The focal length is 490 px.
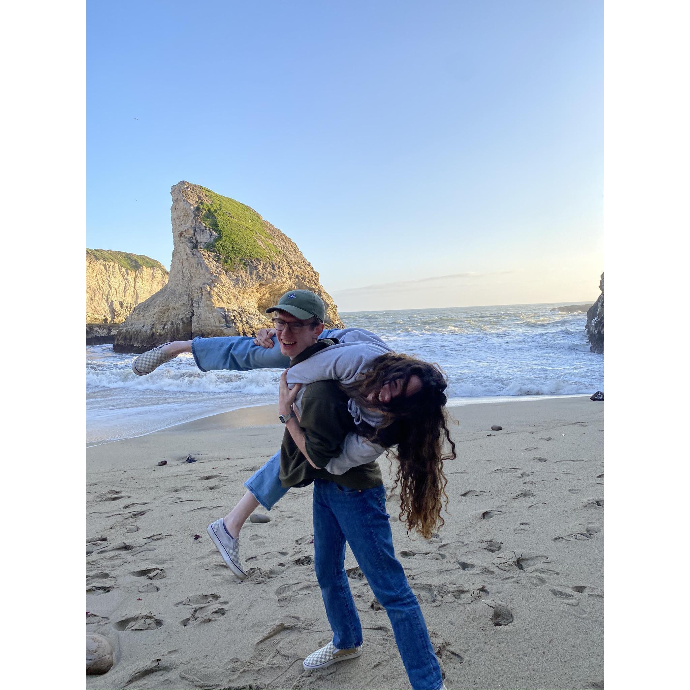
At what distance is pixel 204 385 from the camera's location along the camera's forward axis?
39.4 ft

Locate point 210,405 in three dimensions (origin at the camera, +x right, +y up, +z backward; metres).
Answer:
(-2.60, -1.18, -9.53)

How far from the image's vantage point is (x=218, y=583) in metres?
2.98

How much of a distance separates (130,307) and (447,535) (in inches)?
2926

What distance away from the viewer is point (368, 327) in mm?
35188

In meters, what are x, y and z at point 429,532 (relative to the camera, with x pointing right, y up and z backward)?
(0.36, -0.80, -2.09)

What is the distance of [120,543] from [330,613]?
6.52ft

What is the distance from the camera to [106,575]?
3.04m

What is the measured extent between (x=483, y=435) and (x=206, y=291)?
21082mm

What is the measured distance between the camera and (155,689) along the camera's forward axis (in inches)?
84.1

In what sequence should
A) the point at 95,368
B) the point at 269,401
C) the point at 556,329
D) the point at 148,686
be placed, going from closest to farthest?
1. the point at 148,686
2. the point at 269,401
3. the point at 95,368
4. the point at 556,329

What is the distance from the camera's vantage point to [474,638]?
2391 mm

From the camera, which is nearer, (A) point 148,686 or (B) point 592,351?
(A) point 148,686

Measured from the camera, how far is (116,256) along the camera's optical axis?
72688 millimetres

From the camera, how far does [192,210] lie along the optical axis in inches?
1056

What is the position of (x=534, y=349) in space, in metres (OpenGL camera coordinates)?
(7.24, -0.16, -18.81)

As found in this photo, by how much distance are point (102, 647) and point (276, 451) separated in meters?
3.72

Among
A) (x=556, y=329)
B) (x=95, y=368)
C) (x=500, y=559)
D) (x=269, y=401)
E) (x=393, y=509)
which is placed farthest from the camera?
(x=556, y=329)

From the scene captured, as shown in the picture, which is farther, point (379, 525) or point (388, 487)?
point (388, 487)

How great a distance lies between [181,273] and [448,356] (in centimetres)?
1605

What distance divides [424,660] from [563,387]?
10.2m

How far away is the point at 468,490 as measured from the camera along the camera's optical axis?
4.27 m

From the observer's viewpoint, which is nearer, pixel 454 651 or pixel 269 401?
pixel 454 651
